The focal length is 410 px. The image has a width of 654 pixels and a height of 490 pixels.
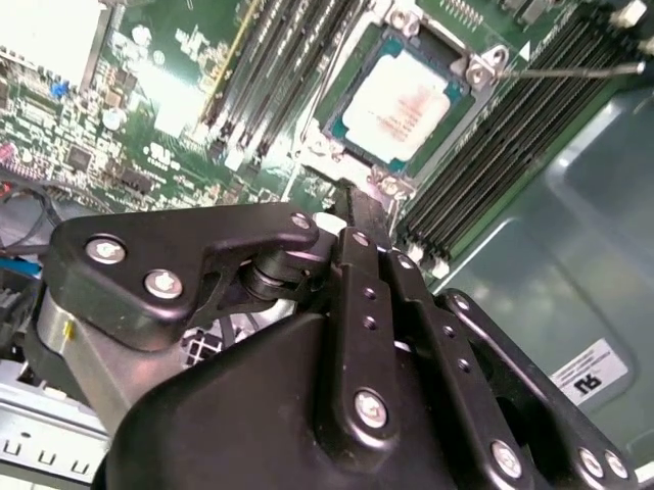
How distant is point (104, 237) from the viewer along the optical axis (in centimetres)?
7.6

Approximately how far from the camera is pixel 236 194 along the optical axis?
23.5 centimetres

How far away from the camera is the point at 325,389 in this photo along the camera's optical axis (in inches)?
2.72

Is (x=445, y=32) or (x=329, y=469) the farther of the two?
(x=445, y=32)

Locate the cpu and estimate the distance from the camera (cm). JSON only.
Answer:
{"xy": [404, 106], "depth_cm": 20.0}

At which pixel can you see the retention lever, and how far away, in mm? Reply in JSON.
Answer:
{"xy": [572, 70], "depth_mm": 195}

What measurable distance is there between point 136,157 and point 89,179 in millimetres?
33

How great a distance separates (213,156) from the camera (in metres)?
0.203

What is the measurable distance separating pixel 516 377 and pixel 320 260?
0.197 ft

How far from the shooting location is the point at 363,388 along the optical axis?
0.222 ft

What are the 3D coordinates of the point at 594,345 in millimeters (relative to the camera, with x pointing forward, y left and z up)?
(157, -105, -41)

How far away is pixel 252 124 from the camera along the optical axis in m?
0.209

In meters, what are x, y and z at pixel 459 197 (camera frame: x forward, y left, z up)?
(0.234, -0.077, 0.026)

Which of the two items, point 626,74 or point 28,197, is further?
point 28,197

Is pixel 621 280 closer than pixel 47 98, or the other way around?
pixel 621 280

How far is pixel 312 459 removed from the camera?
61mm

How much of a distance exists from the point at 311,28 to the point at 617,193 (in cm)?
15.9

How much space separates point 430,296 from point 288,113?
131mm

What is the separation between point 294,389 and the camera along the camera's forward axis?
0.233 feet
